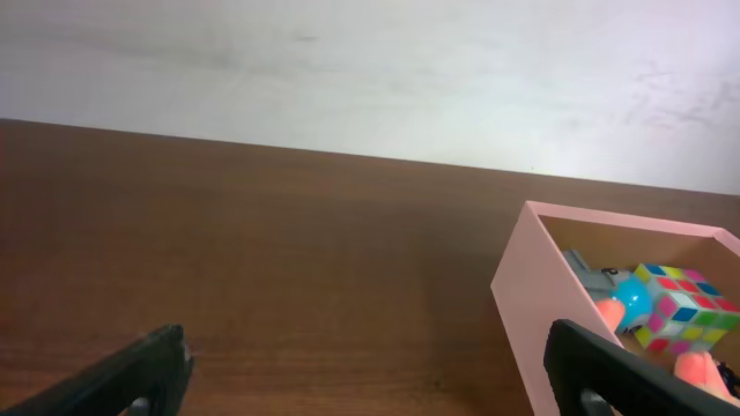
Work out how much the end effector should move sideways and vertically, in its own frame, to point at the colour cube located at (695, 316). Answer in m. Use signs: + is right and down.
(0.27, 0.15)
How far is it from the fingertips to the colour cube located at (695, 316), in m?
0.36
